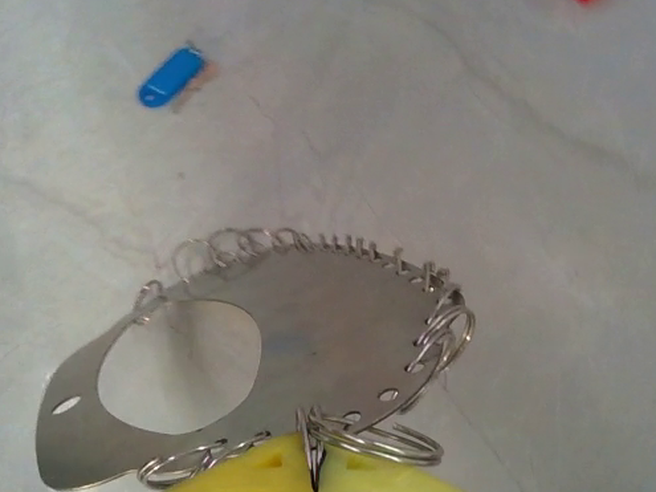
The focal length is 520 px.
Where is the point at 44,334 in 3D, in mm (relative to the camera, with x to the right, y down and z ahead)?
(-136, 43, 242)

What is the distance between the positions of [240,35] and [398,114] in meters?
0.12

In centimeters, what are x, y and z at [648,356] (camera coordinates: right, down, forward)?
(13.9, 4.8, 22.9)

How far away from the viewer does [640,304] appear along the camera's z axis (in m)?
0.24

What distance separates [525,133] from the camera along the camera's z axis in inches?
11.25

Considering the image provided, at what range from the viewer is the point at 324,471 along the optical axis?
7.4 centimetres

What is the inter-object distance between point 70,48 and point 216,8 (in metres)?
0.10

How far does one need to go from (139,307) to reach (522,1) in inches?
11.43

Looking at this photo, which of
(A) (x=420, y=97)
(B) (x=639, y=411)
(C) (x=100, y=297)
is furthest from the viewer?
(A) (x=420, y=97)

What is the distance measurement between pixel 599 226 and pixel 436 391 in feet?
0.38

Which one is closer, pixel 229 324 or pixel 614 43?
pixel 229 324

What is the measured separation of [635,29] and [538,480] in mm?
265

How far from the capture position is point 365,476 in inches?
2.88

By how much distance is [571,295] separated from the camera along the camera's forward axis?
0.24m

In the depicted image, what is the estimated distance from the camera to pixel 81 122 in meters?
0.30

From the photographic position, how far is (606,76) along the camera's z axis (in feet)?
0.99

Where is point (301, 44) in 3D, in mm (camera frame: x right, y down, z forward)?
(-16, -123, 322)

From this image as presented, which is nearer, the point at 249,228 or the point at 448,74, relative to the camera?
the point at 249,228

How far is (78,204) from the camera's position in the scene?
0.904ft

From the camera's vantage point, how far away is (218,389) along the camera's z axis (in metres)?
0.23

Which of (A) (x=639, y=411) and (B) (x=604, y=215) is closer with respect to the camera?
(A) (x=639, y=411)

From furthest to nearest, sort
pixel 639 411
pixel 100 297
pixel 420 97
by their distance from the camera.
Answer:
1. pixel 420 97
2. pixel 100 297
3. pixel 639 411

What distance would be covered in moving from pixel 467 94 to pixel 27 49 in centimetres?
27.7
